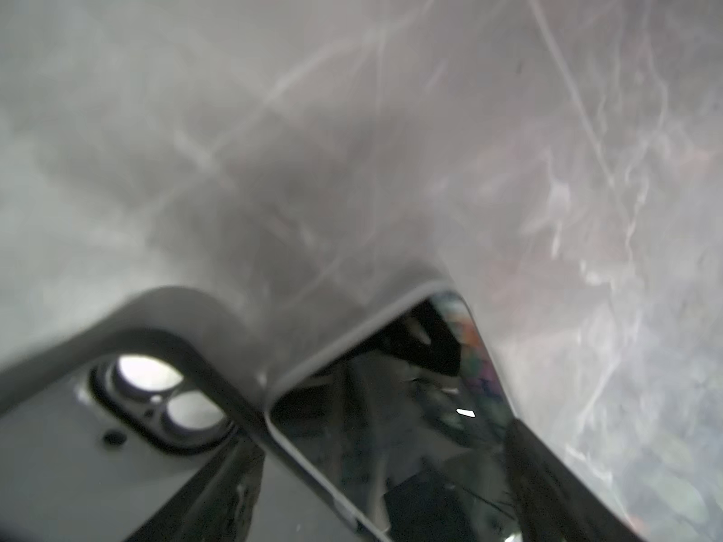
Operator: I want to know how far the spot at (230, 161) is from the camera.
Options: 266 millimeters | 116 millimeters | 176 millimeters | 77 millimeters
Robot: 77 millimeters
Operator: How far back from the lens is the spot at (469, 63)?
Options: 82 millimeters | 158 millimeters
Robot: 82 millimeters
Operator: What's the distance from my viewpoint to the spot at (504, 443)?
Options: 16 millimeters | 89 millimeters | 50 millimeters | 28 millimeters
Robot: 89 millimeters
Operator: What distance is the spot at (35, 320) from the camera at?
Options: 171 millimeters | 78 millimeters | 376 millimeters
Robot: 78 millimeters
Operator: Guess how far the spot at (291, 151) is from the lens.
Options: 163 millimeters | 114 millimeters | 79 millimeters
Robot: 79 millimeters
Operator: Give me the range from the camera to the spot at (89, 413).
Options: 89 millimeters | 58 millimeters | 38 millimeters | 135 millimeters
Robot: 89 millimeters
